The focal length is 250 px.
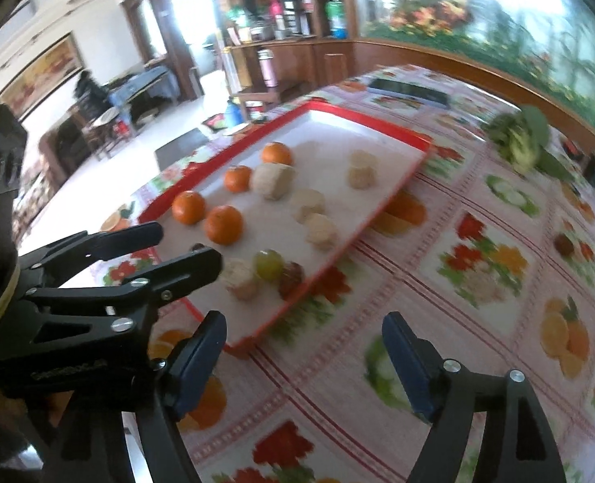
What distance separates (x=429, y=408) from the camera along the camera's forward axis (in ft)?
0.19

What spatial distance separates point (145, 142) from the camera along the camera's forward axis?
2.38 m

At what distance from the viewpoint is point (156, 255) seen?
0.23 metres

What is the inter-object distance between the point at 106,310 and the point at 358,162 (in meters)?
0.22

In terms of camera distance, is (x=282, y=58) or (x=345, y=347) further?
(x=282, y=58)

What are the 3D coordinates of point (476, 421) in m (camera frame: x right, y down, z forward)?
(0.124, 0.124, 0.105)

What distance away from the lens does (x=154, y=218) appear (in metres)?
0.26

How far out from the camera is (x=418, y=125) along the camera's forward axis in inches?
12.60

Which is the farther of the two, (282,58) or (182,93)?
(182,93)

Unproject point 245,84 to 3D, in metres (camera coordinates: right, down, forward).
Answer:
(-0.445, -1.348, 1.808)

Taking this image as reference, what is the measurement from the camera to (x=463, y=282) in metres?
0.17

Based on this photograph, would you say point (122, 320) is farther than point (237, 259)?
No

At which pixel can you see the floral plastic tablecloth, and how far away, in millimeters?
[486,262], 176 millimeters

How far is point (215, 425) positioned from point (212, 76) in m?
4.77

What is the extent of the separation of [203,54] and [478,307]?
196.28 inches

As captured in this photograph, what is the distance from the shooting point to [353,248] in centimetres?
20.9

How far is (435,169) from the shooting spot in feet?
0.84

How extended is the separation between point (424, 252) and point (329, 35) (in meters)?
1.57
